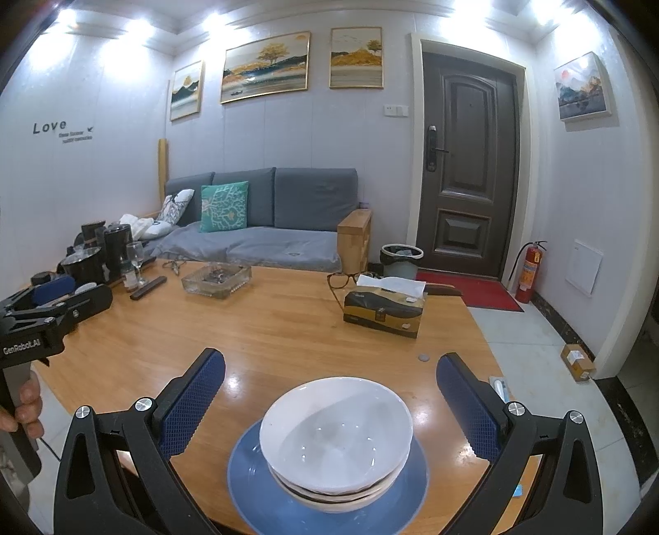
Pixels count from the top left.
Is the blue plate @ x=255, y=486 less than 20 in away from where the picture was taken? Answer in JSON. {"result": true}
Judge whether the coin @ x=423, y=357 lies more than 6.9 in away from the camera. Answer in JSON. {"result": true}
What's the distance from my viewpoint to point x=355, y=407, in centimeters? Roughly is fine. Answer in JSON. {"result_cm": 20}
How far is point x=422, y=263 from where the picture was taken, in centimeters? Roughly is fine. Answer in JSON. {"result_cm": 205}
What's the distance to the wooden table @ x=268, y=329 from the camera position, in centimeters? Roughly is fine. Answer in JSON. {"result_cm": 49}
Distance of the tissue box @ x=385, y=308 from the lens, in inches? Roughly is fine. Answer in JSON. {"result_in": 18}
